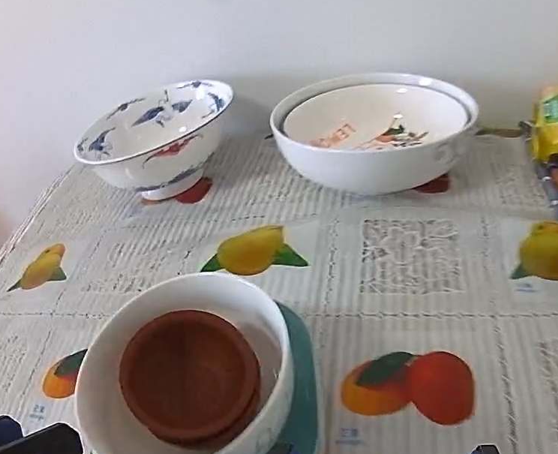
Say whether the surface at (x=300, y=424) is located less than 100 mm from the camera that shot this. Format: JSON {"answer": false}
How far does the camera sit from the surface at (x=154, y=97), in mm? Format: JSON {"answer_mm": 552}
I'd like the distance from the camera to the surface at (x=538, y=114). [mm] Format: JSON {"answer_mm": 415}
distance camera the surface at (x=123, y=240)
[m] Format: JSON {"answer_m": 0.452}
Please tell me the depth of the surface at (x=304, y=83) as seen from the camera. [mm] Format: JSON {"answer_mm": 548}
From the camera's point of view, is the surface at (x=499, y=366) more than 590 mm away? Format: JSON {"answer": false}
